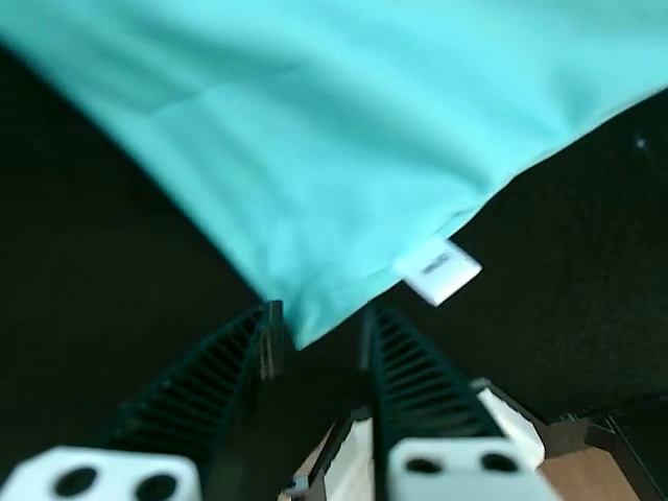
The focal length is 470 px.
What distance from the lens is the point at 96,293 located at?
17.1 centimetres

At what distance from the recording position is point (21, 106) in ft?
0.47

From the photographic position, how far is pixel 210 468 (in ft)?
0.26

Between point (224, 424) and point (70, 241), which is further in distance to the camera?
point (70, 241)

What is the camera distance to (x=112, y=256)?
16.5 centimetres

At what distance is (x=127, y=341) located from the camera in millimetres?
181

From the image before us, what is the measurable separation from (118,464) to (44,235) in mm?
118

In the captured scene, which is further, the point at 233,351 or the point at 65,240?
the point at 65,240

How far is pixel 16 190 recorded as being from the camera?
0.15 metres

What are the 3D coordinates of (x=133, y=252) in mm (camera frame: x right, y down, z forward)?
(-70, 0, 164)

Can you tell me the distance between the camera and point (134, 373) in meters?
0.19

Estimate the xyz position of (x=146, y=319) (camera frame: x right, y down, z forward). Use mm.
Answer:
(-70, 25, 176)

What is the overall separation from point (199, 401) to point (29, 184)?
109mm

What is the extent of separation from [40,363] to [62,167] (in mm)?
83

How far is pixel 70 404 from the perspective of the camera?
19.5 centimetres

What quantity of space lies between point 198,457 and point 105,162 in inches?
4.23

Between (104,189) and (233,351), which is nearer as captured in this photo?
(233,351)
